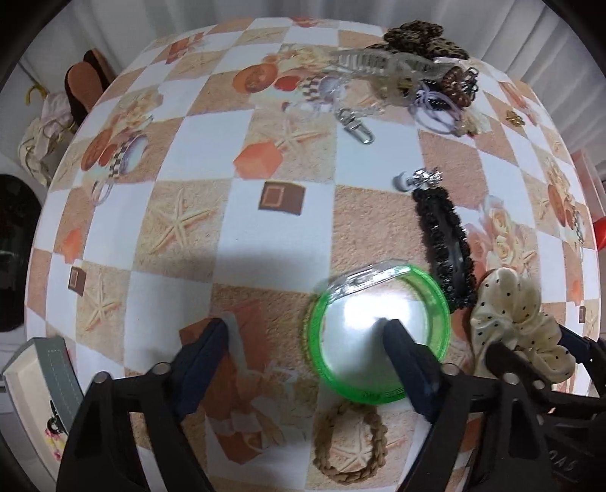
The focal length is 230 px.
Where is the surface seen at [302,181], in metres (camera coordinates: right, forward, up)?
(-0.002, 0.136, 0.047)

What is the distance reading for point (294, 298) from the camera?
121 millimetres

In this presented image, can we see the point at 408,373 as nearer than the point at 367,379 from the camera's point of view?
Yes

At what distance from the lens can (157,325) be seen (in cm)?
11.6

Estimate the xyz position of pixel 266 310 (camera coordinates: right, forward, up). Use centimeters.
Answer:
(-2.1, 12.0, -2.7)

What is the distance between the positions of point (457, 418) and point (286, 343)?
9.0 centimetres

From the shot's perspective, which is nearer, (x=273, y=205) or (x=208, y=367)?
(x=208, y=367)

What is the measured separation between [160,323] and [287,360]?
3.10 inches

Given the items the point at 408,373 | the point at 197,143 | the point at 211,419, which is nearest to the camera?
the point at 408,373

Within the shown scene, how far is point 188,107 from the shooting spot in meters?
0.154

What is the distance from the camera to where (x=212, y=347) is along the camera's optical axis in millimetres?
91

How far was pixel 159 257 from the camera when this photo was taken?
125mm

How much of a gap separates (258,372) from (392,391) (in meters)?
0.074

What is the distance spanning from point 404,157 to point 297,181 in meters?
0.078

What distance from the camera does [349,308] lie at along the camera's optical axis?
0.121 metres

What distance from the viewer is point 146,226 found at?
12.9 centimetres

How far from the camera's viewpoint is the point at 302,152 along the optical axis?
14.1cm
